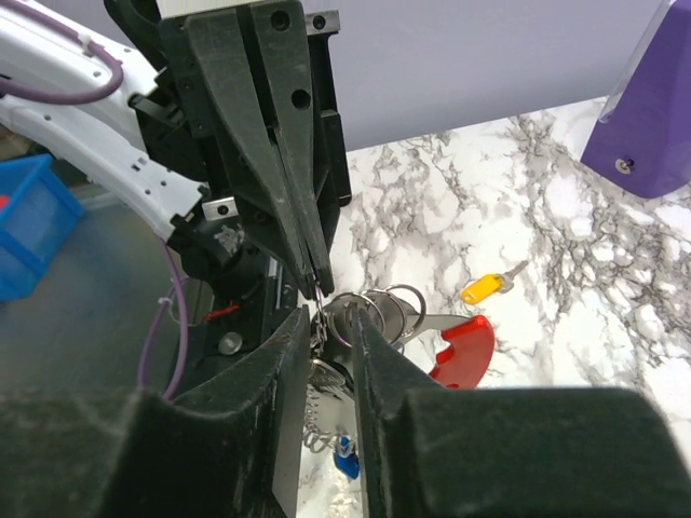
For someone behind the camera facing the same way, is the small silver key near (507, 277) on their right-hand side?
yes
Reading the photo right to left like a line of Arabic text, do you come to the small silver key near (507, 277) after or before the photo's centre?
before
